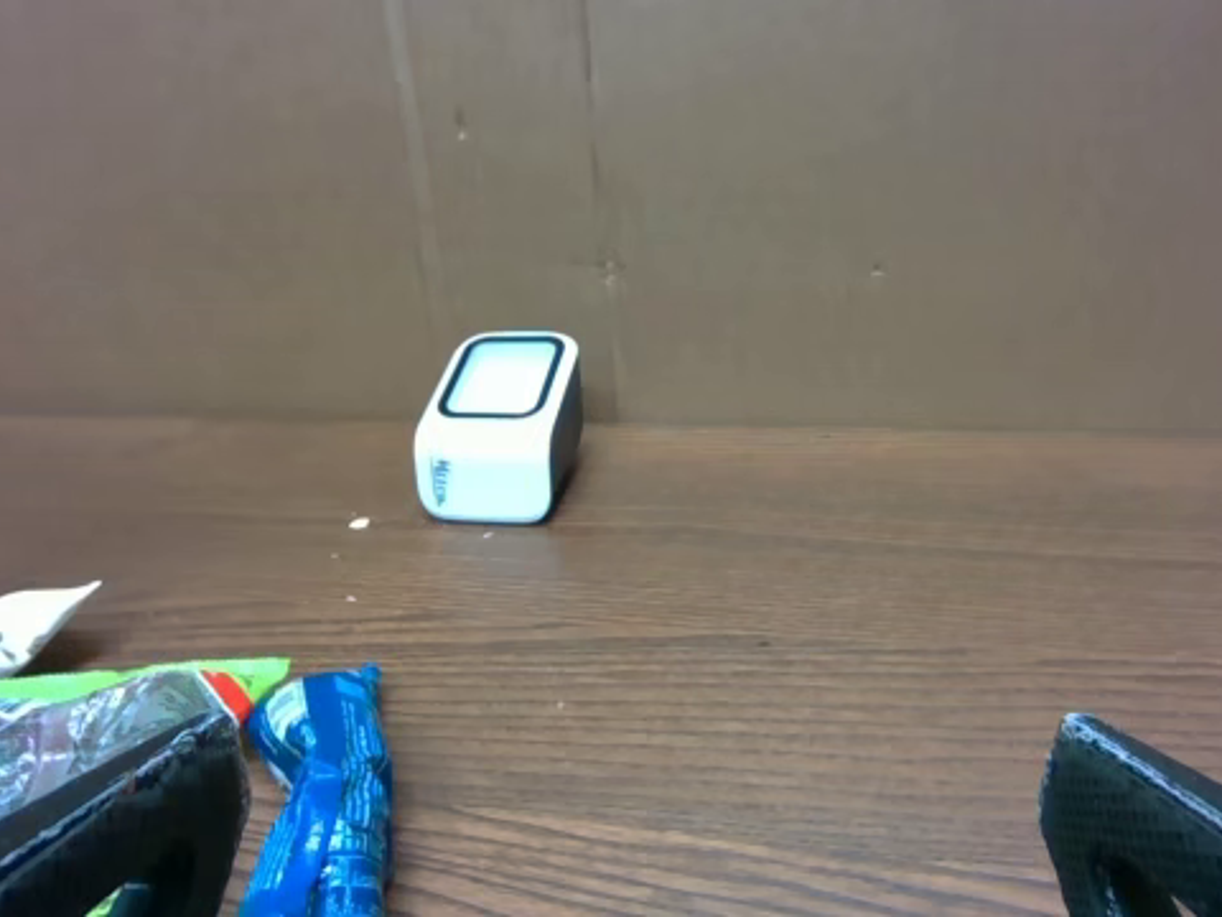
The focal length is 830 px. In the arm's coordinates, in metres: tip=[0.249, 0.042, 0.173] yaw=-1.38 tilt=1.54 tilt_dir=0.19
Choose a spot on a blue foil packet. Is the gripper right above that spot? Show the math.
Blue foil packet: pixel (322, 874)
Going straight down, the gripper lands: below the image
Offset right in the image ≈ -0.108 m
Offset up in the image ≈ 0.100 m
Image right, in the arm's axes = (cos(yaw), sin(yaw)) = (cos(-1.38), sin(-1.38)) = (0.190, -0.982)
Image up, in the arm's axes = (-sin(yaw), cos(yaw)) = (0.982, 0.190)
Move = offset right × image right + offset up × image up = -0.108 × (0.190, -0.982) + 0.100 × (0.982, 0.190) = (0.078, 0.125) m
New position = tip + move = (0.249, 0.042) + (0.078, 0.125) = (0.327, 0.167) m
Length of the move = √(0.078² + 0.125²) = 0.147 m
Lined up (within 0.02 m)? 0.147 ≥ 0.02, so no
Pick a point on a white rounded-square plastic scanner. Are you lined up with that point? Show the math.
White rounded-square plastic scanner: pixel (502, 421)
Going straight down, the gripper lands: below the image
Offset right in the image ≈ -0.094 m
Offset up in the image ≈ 0.403 m
Image right, in the arm's axes = (cos(yaw), sin(yaw)) = (cos(-1.38), sin(-1.38)) = (0.190, -0.982)
Image up, in the arm's axes = (-sin(yaw), cos(yaw)) = (0.982, 0.190)
Move = offset right × image right + offset up × image up = -0.094 × (0.190, -0.982) + 0.403 × (0.982, 0.190) = (0.378, 0.169) m
New position = tip + move = (0.249, 0.042) + (0.378, 0.169) = (0.627, 0.211) m
Length of the move = √(0.378² + 0.169²) = 0.414 m
Lined up (within 0.02 m)? 0.414 ≥ 0.02, so no
